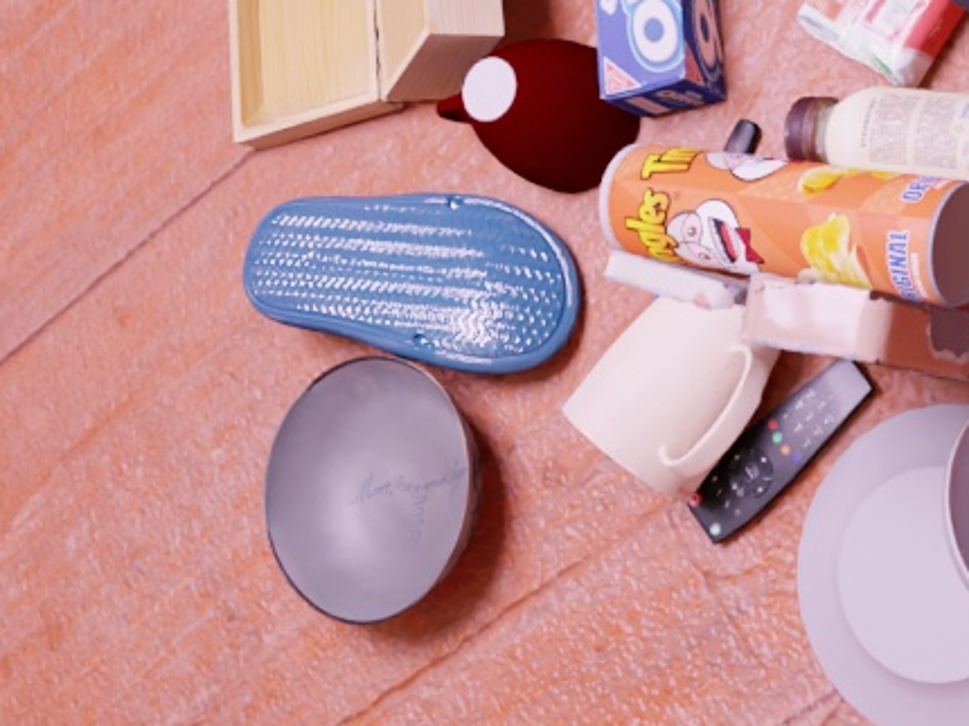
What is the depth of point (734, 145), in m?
1.140
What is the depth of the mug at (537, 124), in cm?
117.3
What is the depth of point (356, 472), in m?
1.163
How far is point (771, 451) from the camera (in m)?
1.101
